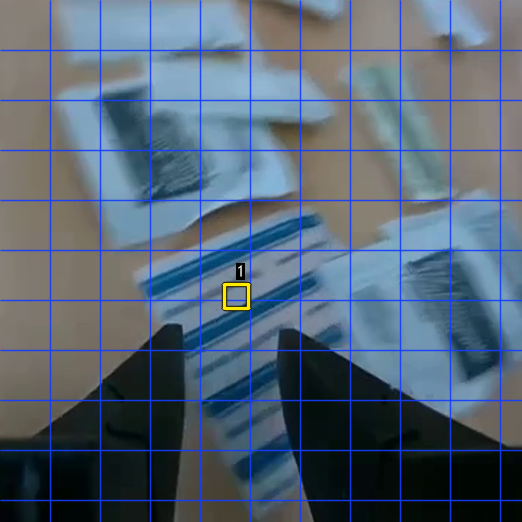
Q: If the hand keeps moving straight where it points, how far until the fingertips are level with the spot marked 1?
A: 2 cm
